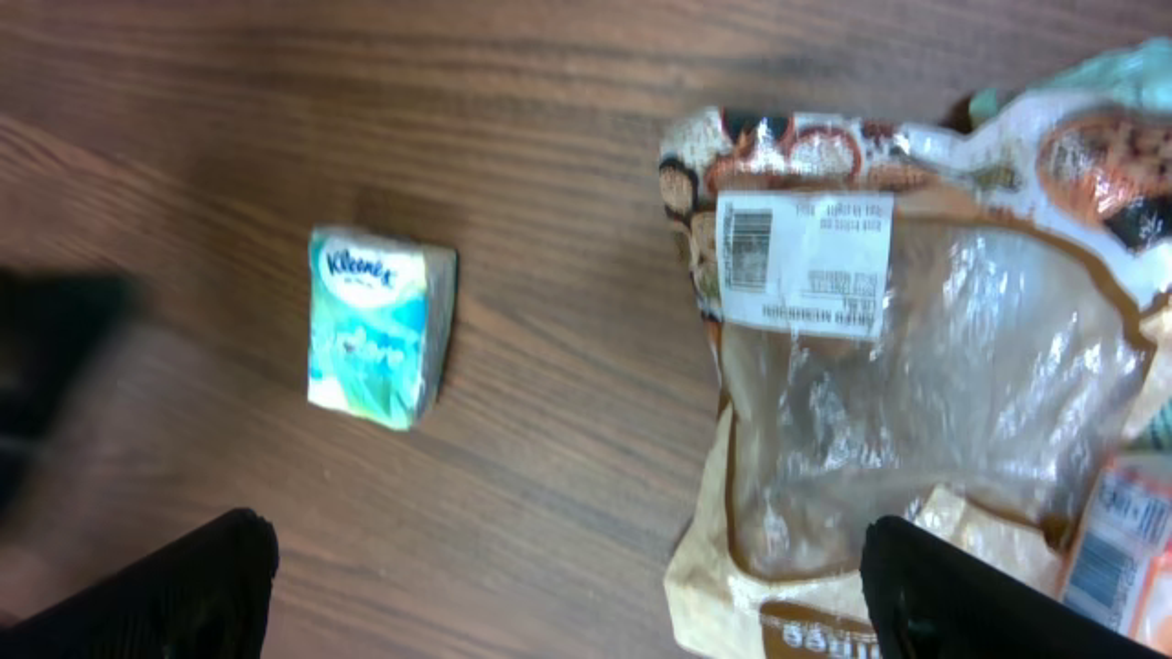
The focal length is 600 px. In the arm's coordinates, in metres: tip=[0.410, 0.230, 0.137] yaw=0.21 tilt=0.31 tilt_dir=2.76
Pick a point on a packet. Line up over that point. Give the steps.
Packet: pixel (385, 277)
Spot straight below the gripper: (677, 326)
Gap right in the image ≈ -0.105 m
Gap up in the image ≈ 0.018 m
Image right, in the arm's axes = (cos(yaw), sin(yaw)) = (cos(0.21), sin(0.21)) = (0.978, 0.208)
Image up, in the arm's axes = (-sin(yaw), cos(yaw)) = (-0.208, 0.978)
Move = gap right * image right + gap up * image up = -0.105 * (0.978, 0.208) + 0.018 * (-0.208, 0.978) = (-0.106, -0.004) m
Target = tip + move = (0.410, 0.230) + (-0.106, -0.004) = (0.304, 0.226) m
Distance to move = sqrt((-0.106)^2 + (-0.004)^2) = 0.106 m
Lined up before moving (within 0.02 m)? 0.106 >= 0.02, so no
